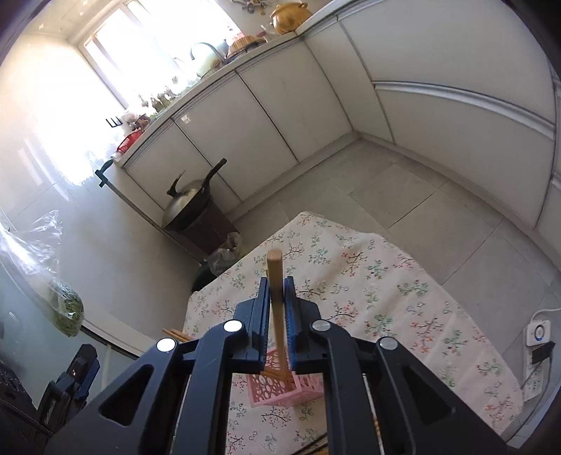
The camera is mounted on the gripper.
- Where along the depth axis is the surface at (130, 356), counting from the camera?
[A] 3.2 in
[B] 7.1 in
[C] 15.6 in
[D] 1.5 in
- C
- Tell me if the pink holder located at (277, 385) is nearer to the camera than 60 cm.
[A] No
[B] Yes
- B
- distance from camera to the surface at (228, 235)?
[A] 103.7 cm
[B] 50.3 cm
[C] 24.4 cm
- A
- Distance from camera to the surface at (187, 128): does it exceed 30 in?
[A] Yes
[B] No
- A
